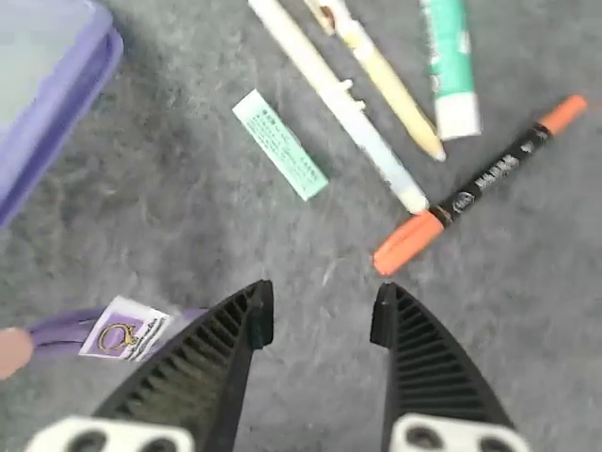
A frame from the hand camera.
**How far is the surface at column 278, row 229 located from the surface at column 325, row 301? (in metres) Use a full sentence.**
The segment joining the surface at column 278, row 229 and the surface at column 325, row 301 has a length of 0.048 meters.

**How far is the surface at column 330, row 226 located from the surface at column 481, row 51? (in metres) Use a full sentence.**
The segment joining the surface at column 330, row 226 and the surface at column 481, row 51 has a length of 0.124 meters.

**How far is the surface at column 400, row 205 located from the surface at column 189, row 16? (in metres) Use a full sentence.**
The segment joining the surface at column 400, row 205 and the surface at column 189, row 16 has a length of 0.150 meters.

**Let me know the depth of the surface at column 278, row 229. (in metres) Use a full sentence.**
The z-distance from the camera to the surface at column 278, row 229 is 0.232 meters.

